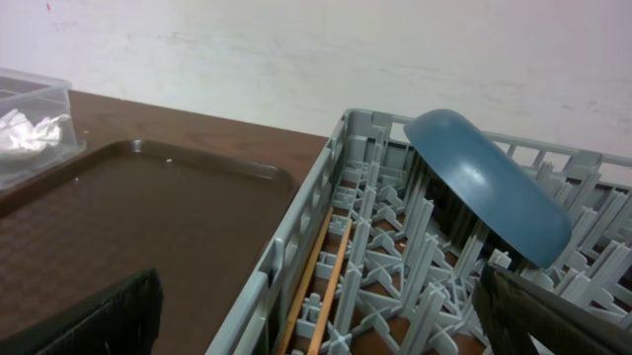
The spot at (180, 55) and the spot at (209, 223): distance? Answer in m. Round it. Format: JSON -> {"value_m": 0.41}
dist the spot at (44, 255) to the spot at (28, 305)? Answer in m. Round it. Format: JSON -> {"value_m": 0.06}
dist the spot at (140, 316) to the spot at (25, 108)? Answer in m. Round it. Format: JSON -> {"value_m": 0.44}
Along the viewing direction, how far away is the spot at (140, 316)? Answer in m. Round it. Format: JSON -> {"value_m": 0.08}
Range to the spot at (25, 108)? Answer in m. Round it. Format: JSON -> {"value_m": 0.38}
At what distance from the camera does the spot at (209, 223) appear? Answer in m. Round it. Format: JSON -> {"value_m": 0.37}
